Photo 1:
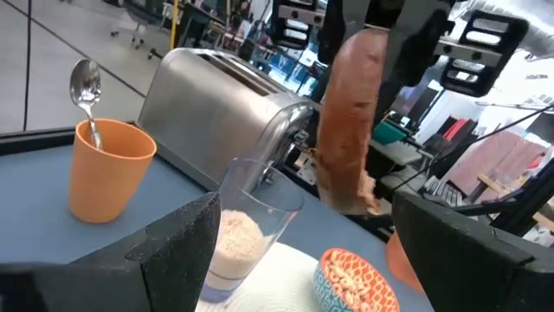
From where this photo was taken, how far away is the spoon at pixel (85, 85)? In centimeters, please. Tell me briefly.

Roughly 29.9 cm from the viewpoint.

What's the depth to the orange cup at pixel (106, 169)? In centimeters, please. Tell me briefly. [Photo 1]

Close to 29.7 cm.

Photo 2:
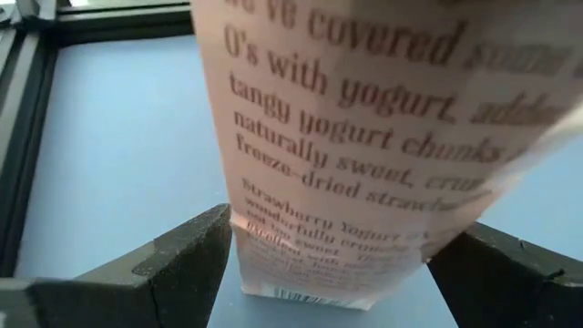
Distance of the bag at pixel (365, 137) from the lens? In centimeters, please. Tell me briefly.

Maybe 4.6 cm.

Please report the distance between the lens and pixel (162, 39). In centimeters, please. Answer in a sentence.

It's 23.0 cm away.

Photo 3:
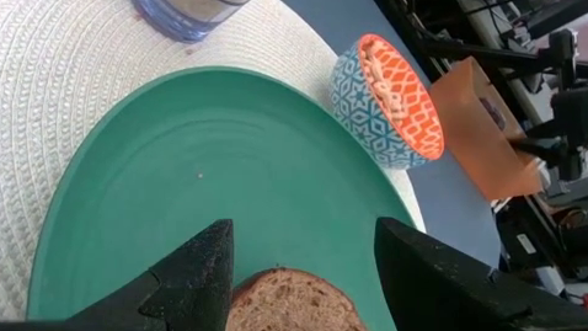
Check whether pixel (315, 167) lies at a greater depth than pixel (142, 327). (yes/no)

Yes

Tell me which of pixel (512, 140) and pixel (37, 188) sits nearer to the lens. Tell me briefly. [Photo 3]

Going with pixel (37, 188).

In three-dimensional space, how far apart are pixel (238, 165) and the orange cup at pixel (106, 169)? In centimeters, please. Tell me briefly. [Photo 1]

Straight line: 14.2 cm.

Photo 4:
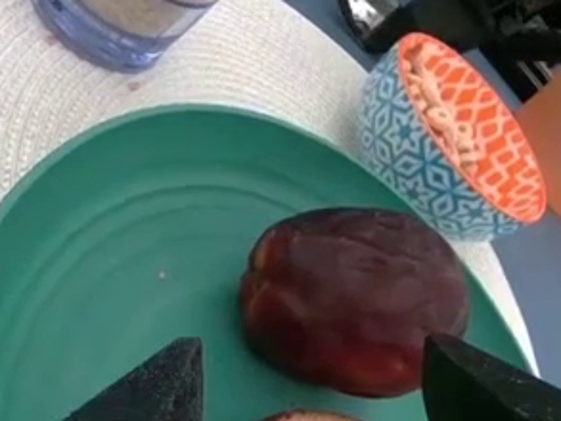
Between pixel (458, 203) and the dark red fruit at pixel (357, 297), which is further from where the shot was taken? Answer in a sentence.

It would be pixel (458, 203).

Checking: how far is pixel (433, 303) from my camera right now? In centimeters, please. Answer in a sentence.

It's about 20.3 cm away.

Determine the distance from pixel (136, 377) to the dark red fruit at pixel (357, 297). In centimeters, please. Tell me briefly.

Close to 12.2 cm.

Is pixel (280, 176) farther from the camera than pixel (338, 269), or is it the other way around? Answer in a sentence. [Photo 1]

Pixel (338, 269) sits farther back.

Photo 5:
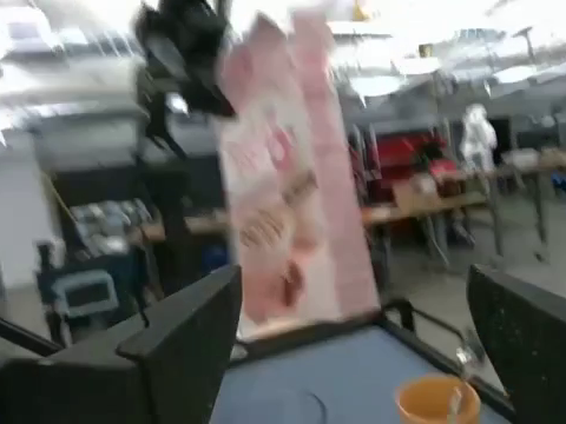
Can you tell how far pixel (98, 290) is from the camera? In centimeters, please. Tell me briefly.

266.9 cm.

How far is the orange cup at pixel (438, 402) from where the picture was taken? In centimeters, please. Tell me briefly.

37.8 cm.

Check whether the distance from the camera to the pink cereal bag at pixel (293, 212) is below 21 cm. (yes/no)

No

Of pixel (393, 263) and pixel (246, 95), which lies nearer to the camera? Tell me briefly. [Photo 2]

Pixel (246, 95).

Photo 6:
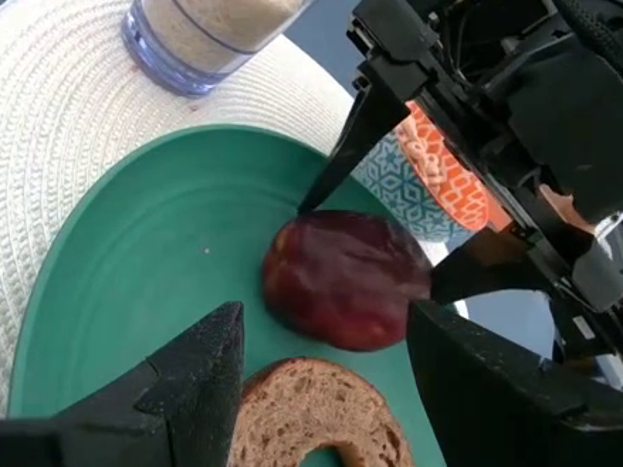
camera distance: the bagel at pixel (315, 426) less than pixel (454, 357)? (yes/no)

No

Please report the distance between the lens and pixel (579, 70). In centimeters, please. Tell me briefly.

Depth: 16.0 cm.

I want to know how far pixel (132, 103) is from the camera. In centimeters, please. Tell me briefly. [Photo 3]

Roughly 15.5 cm from the viewpoint.

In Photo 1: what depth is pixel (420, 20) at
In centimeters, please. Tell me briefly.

20.3 cm from the camera.

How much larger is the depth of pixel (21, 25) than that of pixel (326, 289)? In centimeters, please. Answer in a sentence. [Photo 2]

It's 9.2 cm deeper.

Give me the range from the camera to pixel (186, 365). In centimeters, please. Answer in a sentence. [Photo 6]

It's 7.2 cm away.

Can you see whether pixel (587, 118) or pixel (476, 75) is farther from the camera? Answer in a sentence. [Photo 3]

The more distant is pixel (476, 75).

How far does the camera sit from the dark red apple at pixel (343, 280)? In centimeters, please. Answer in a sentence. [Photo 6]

The dark red apple at pixel (343, 280) sits about 20.6 cm away.

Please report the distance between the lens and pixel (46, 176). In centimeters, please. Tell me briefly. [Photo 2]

Somewhere near 15.1 cm.

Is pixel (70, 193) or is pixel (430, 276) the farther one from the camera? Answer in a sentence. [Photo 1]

Pixel (70, 193) is further away.

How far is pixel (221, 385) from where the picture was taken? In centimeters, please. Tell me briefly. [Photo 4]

Around 20.9 cm.

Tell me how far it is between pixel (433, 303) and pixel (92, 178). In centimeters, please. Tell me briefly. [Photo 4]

~11.5 cm

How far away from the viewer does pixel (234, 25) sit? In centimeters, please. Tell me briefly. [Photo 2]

4.1 cm from the camera.

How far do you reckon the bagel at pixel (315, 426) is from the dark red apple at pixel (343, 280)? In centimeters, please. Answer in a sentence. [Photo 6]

The distance is about 6.3 cm.

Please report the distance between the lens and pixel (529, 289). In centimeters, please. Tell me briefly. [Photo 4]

Close to 43.1 cm.

